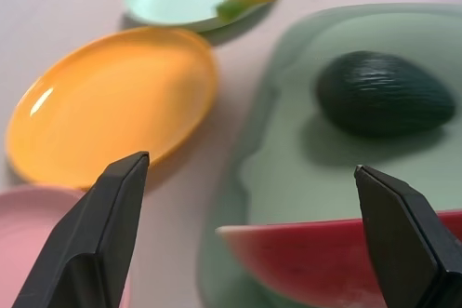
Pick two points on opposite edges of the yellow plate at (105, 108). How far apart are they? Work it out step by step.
Actual size ≈ 19.2 cm
Edge pixels: (6, 145), (216, 68)
Size in pixels = √((216 - 6)² + (145 - 68)²) = 224 px
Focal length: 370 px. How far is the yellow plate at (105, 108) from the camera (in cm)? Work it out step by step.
Distance from the camera = focal length · actual size / size in pixels = 370 · 19.2 / 224 = 31.7 cm
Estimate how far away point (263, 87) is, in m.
0.319
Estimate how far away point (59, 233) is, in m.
0.082
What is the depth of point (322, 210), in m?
0.238
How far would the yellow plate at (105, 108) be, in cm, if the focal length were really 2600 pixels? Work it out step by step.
Distance from the camera = focal length · actual size / size in pixels = 2600 · 19.2 / 224 = 222.9 cm
